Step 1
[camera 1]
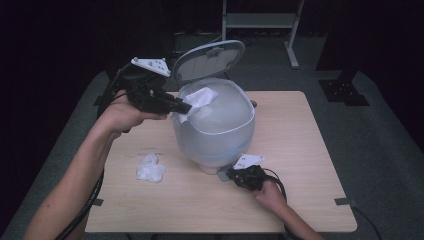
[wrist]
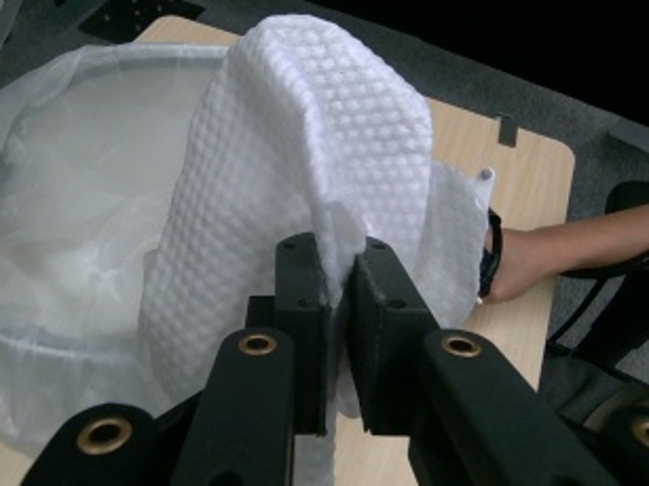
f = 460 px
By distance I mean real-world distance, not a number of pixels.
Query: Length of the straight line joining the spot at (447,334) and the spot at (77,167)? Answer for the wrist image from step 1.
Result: Just about 26 centimetres.
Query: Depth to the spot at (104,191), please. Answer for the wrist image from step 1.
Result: Somewhere near 29 centimetres.
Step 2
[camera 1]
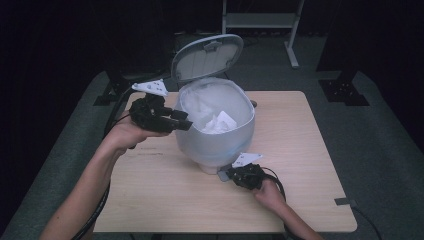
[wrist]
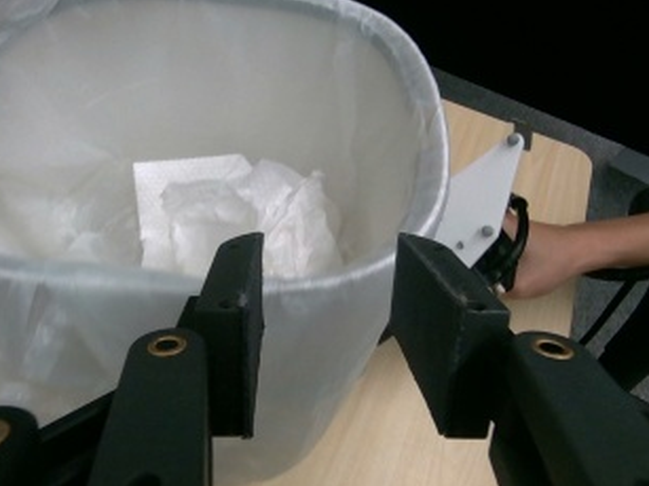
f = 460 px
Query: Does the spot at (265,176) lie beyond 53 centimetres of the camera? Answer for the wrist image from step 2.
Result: No
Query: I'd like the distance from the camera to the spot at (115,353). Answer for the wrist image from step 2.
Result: The depth is 13 centimetres.
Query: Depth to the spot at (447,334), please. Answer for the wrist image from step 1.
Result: 8 centimetres from the camera.
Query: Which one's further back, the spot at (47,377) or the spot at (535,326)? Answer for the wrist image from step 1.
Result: The more distant is the spot at (535,326).
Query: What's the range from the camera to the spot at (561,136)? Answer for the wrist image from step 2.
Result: About 152 centimetres from the camera.
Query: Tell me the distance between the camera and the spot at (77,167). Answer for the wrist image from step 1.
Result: 26 centimetres or so.
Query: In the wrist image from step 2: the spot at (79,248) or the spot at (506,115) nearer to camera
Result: the spot at (79,248)
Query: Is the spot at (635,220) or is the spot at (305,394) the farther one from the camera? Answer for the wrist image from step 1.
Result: The spot at (635,220).
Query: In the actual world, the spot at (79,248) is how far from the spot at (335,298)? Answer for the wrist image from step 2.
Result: About 18 centimetres.
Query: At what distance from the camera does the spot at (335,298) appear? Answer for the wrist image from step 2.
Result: It's 14 centimetres away.
